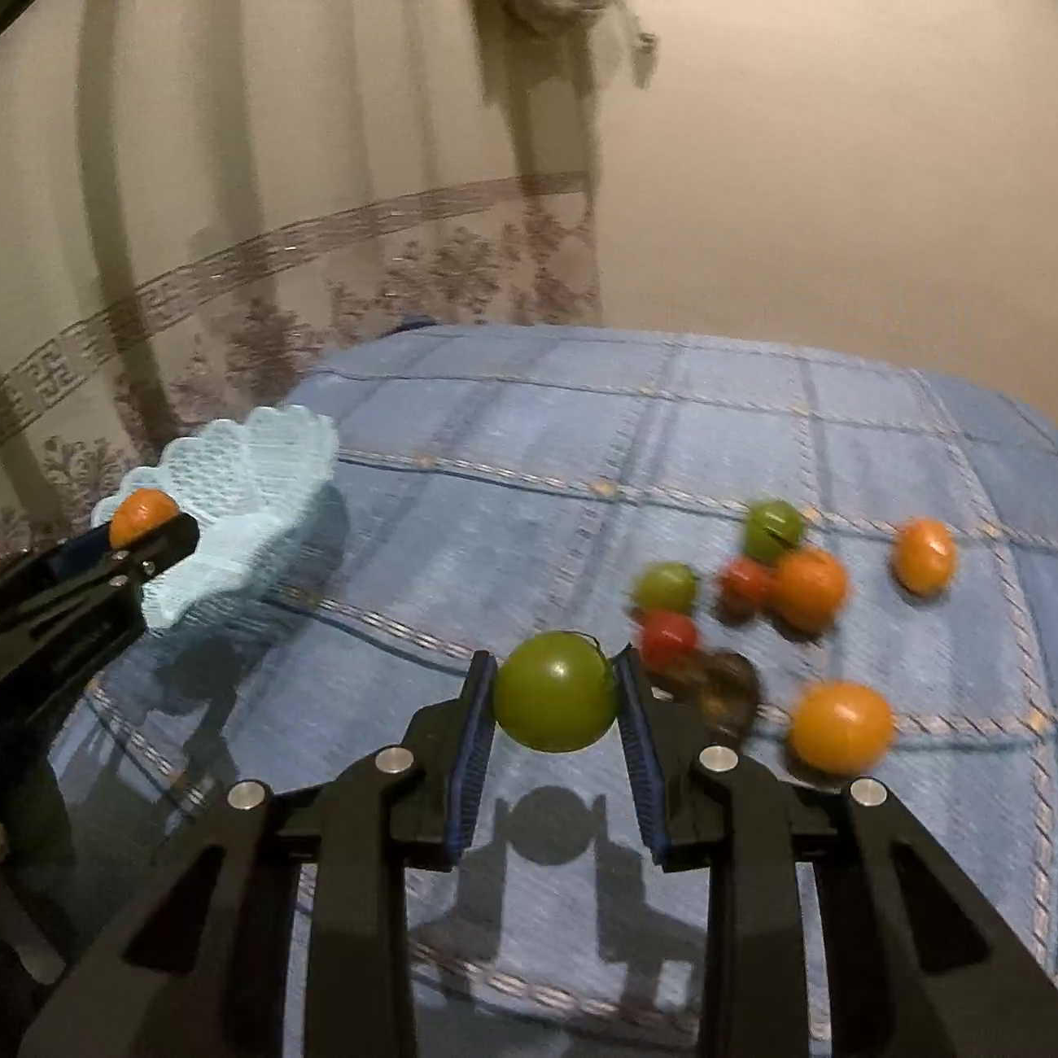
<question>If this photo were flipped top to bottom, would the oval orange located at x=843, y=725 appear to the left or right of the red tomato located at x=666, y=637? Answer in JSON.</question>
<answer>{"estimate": "right"}</answer>
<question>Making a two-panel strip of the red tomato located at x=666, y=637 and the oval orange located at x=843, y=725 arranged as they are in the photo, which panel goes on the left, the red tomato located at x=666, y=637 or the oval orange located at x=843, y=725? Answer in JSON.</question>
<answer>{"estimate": "the red tomato"}</answer>
